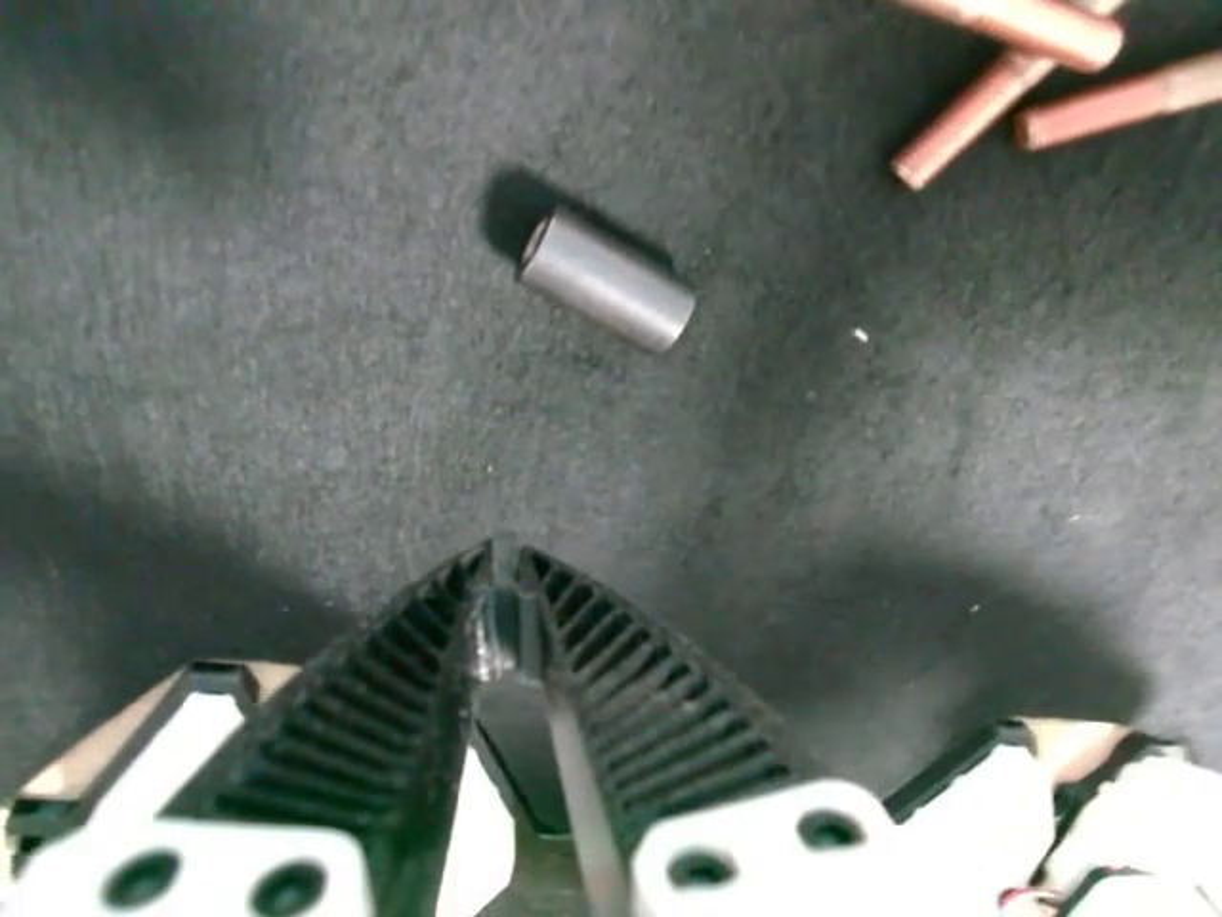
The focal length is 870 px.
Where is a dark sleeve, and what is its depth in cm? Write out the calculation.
Pixel: (608, 281)
Edges: (532, 234), (688, 319)
Span in pixels = √((688 - 532)² + (319 - 234)²) = 178 px
Physical span ≈ 3.6 cm
Depth = focal length · physical span / span in pixels = 870 · 3.6 / 178 = 17.6 cm
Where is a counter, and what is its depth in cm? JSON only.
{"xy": [230, 383], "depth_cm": 19.0}
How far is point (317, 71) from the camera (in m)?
0.166
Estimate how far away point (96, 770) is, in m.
0.226
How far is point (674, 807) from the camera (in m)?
0.082
